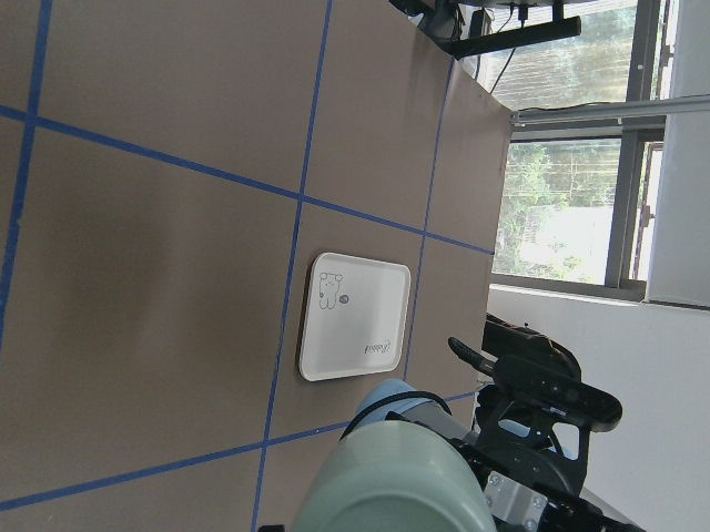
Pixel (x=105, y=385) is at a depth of 0.60 meters.
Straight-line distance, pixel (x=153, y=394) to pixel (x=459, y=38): 1.09 meters.
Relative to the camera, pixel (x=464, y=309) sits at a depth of 1.33 meters.
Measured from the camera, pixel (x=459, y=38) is 1.27 meters away.
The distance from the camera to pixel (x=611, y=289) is 2.45 meters.
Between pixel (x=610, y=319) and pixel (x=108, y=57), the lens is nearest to pixel (x=108, y=57).
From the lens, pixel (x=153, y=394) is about 0.65 meters away.
